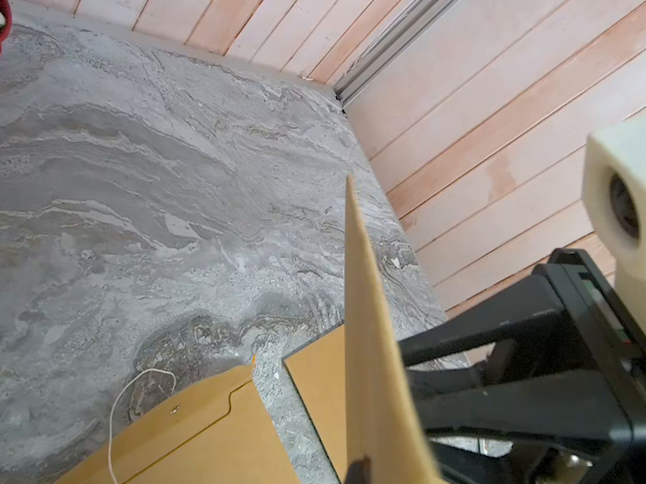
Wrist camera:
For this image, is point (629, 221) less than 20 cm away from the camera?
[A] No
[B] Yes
B
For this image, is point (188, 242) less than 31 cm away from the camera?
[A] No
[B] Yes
A
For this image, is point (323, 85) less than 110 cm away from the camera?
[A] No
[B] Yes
B
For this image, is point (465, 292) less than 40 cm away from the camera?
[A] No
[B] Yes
A
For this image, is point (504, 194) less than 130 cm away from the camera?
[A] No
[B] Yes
B
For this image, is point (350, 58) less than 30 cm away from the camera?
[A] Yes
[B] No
B
